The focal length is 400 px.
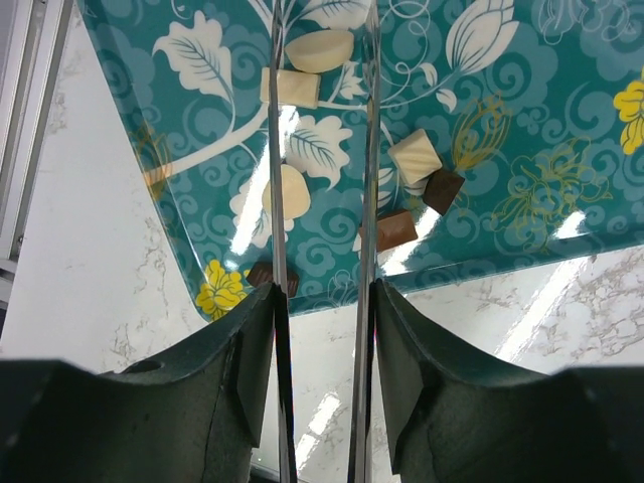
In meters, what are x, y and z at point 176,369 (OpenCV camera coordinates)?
(-0.027, 0.023, 0.071)

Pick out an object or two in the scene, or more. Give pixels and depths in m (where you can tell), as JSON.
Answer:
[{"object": "blades", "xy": [371, 181]}, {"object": "tray", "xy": [523, 122], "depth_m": 0.251}]

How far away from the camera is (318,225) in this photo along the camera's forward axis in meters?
0.276

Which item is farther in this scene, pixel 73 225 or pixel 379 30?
pixel 73 225

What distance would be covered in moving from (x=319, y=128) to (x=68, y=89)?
0.543 ft

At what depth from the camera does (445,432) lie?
2.40 inches

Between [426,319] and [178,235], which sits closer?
[426,319]

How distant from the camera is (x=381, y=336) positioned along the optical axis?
127 millimetres

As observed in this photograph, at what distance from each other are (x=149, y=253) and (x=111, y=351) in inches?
3.86

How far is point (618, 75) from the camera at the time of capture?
0.790 feet

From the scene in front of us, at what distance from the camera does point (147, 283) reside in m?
0.299

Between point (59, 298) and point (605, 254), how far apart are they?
41.3 cm

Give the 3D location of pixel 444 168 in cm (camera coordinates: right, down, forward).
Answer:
(7.7, -4.9, 26.0)

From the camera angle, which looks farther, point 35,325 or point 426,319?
point 35,325

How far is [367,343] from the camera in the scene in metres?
0.137

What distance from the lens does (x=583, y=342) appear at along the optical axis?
30.9 cm

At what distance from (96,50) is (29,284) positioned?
187 millimetres

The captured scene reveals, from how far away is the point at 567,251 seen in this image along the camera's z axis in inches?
10.71
